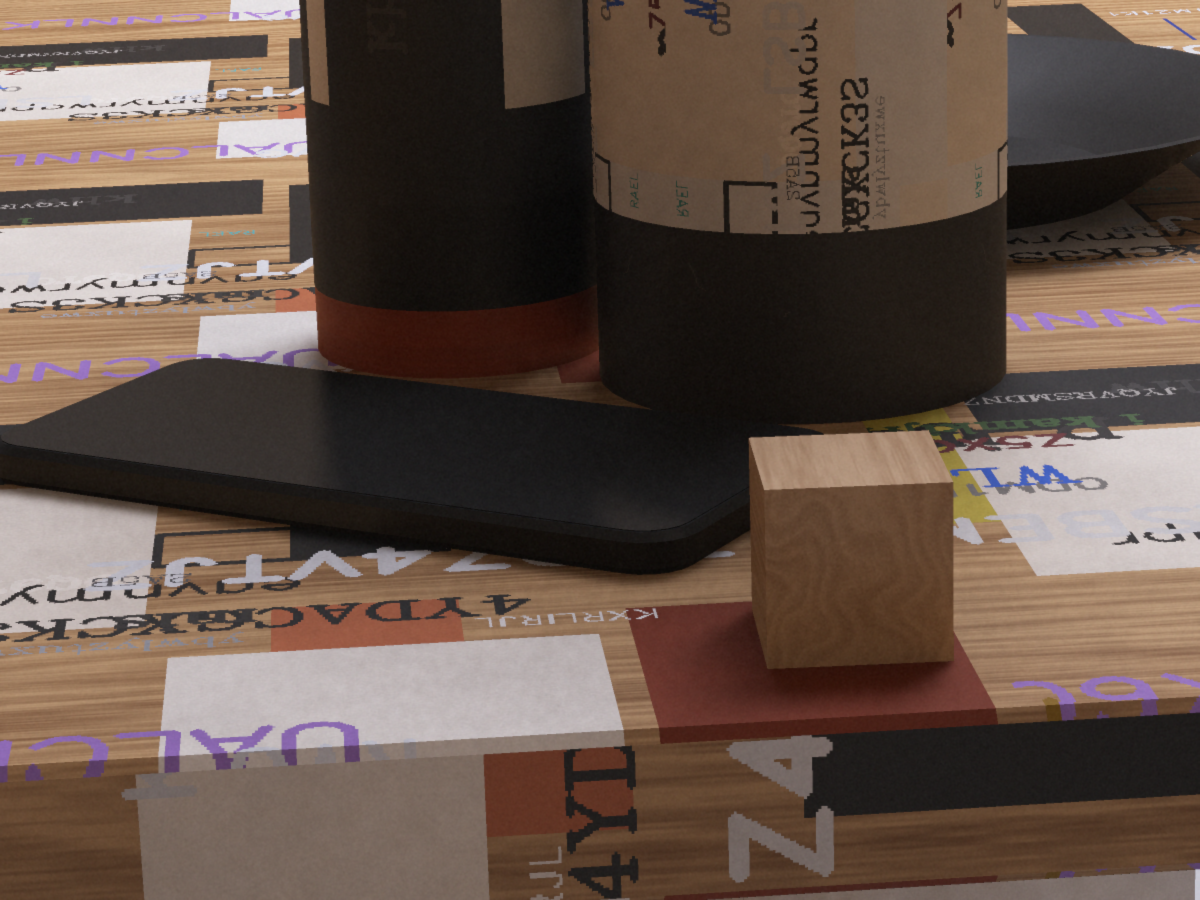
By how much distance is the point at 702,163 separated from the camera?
727mm

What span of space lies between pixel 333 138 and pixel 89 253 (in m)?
0.15

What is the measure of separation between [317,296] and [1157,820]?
28.4cm

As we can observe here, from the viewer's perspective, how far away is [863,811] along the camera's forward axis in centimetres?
57.6

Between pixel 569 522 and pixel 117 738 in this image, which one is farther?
pixel 569 522

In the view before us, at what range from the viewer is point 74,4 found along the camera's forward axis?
129.6cm

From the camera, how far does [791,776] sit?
1.880 ft

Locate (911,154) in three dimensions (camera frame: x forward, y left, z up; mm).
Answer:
(726, -63, 60)

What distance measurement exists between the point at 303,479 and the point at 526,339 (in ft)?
0.37

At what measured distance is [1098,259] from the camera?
869 mm

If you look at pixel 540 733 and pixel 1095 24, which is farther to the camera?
pixel 1095 24

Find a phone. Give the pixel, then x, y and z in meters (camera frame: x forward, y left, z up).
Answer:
(405, 462), at (0.690, 0.037, -0.002)

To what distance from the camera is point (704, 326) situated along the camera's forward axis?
73.7 centimetres

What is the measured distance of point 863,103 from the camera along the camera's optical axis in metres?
0.72

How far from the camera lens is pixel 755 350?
0.73 meters

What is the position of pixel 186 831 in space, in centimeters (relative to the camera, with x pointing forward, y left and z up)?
(56.7, 6.5, -6.0)

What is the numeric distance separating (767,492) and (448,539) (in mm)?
93

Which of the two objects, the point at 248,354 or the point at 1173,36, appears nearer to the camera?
the point at 248,354
